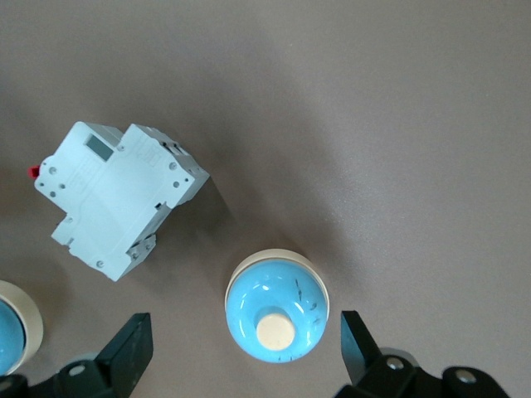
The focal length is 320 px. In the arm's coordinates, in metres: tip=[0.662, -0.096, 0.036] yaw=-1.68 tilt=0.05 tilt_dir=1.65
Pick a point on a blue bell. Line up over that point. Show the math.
Blue bell: pixel (276, 315)
Where the gripper would land: (247, 311)
Offset right in the picture: about 0.015 m
Offset up in the picture: about 0.001 m
Picture right, in the arm's axes = (cos(yaw), sin(yaw)) = (cos(-1.68), sin(-1.68)) = (-0.109, -0.994)
Picture up, in the arm's axes = (-sin(yaw), cos(yaw)) = (0.994, -0.109)
Move = offset right * picture right + offset up * picture up = 0.015 * (-0.109, -0.994) + 0.001 * (0.994, -0.109) = (-0.001, -0.015) m
New position = tip + move = (0.662, -0.096) + (-0.001, -0.015) = (0.661, -0.111) m
Distance to move = sqrt((-0.001)^2 + (-0.015)^2) = 0.015 m
Lined up already (within 0.02 m)? 0.015 < 0.02, so yes
